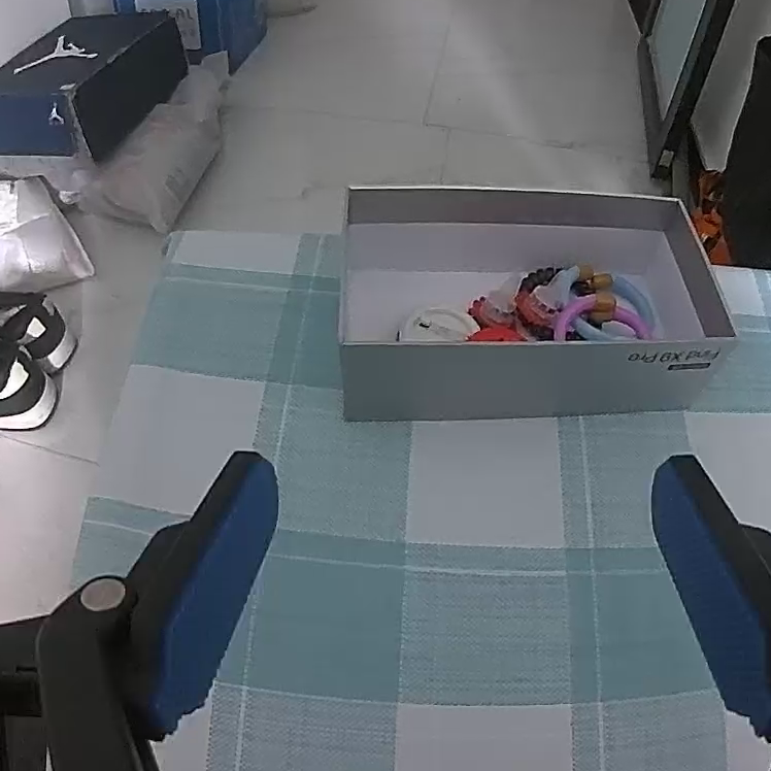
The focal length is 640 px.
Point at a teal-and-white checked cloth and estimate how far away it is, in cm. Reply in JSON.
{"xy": [493, 594], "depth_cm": 24.9}
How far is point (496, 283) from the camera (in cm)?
35.3
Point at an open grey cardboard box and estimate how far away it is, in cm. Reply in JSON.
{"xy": [524, 373], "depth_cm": 27.4}
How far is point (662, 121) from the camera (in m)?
1.180
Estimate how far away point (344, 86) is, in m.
1.261
